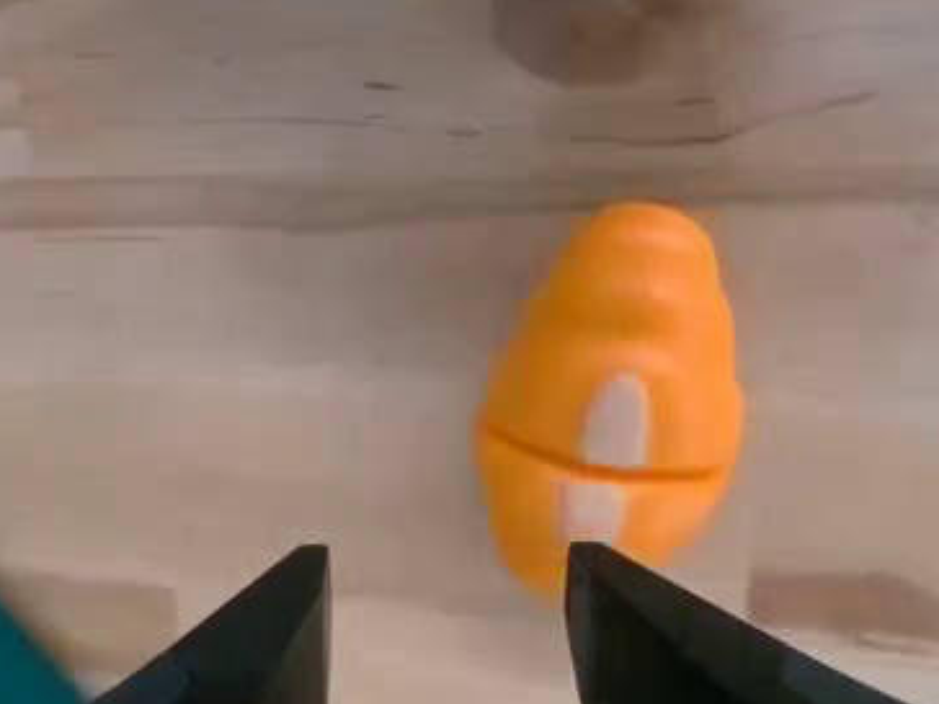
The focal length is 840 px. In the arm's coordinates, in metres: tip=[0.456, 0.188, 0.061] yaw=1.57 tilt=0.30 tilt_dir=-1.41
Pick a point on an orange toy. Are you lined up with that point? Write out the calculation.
Orange toy: pixel (612, 406)
Going straight down, the gripper lands at: (503, 475)
Offset right in the picture ≈ 0.016 m
Offset up in the picture ≈ 0.015 m
Picture right, in the arm's axes = (cos(yaw), sin(yaw)) = (cos(1.57), sin(1.57)) = (0.001, 1.000)
Picture up, in the arm's axes = (-sin(yaw), cos(yaw)) = (-1.000, 0.001)
Move = offset right × picture right + offset up × picture up = 0.016 × (0.001, 1.000) + 0.015 × (-1.000, 0.001) = (-0.015, 0.016) m
New position = tip + move = (0.456, 0.188) + (-0.015, 0.016) = (0.441, 0.204) m
Distance to move = √((-0.015)² + 0.016²) = 0.022 m
Lined up (within 0.02 m)? 0.022 ≥ 0.02, so no
